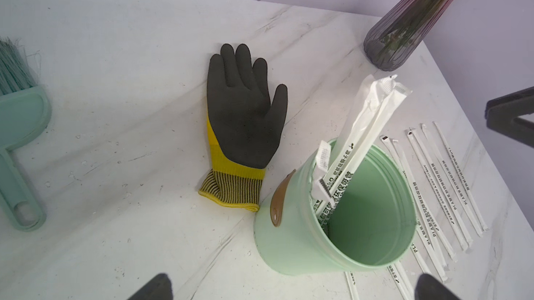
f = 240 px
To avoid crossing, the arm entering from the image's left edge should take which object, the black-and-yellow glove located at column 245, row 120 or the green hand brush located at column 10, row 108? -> The green hand brush.
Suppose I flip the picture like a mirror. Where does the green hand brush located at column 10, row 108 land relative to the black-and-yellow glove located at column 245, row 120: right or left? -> Right.
